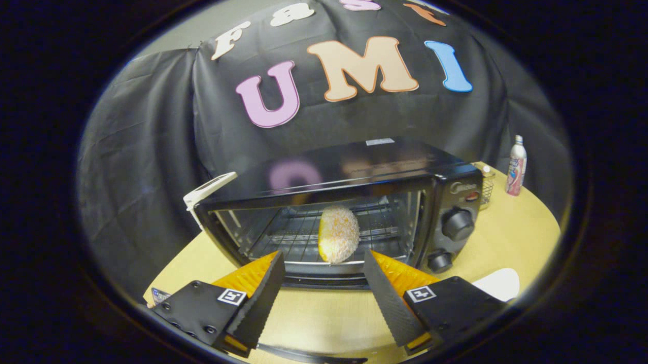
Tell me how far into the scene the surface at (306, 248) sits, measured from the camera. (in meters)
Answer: about 0.284 meters
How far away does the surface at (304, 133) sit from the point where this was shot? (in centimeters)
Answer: about 62.2 centimeters
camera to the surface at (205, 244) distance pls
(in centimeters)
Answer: about 40.4 centimeters
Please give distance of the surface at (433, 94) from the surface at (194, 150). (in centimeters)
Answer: about 116.1 centimeters
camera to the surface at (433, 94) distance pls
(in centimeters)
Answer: about 43.7 centimeters
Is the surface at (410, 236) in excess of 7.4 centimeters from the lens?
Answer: yes
